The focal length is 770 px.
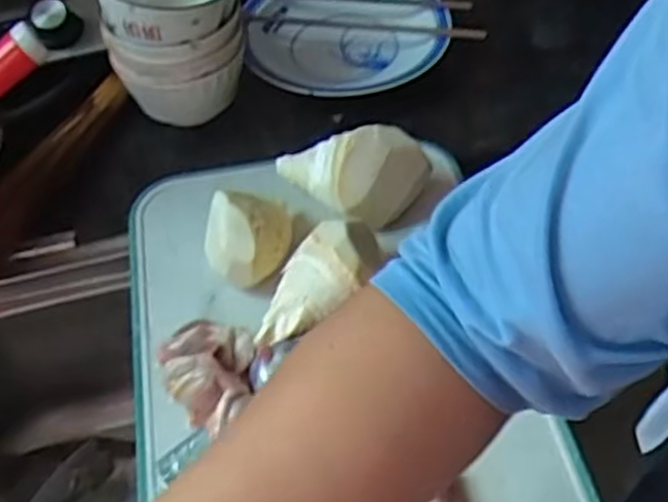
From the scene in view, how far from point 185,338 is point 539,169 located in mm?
324

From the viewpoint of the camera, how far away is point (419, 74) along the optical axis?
0.692m

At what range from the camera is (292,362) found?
31.1 cm

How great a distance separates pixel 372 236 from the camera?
610mm

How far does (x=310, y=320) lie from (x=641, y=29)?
310 millimetres

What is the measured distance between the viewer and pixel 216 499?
276 millimetres

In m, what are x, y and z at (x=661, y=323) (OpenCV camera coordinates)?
(0.115, 0.025, 0.275)

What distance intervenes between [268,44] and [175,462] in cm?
40.9

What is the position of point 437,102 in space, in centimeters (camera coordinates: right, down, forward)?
(9.2, -13.3, 68.7)

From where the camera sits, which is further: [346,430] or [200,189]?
[200,189]

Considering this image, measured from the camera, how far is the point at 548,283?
0.273 metres

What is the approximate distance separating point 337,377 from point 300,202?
356 mm

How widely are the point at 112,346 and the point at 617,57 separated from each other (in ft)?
1.785

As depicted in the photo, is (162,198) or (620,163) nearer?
(620,163)

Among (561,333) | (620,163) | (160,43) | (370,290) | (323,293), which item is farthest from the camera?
(160,43)

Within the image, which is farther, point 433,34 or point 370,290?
point 433,34

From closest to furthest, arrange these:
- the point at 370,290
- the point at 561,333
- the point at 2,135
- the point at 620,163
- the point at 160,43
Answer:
the point at 620,163, the point at 561,333, the point at 370,290, the point at 160,43, the point at 2,135

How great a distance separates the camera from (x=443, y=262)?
12.28 inches

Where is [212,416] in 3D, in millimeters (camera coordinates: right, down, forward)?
(-79, 107, 501)

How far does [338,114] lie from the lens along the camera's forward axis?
0.697 m

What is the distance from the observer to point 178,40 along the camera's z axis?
0.606 meters

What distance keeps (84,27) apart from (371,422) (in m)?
0.527

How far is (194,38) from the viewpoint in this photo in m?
0.610
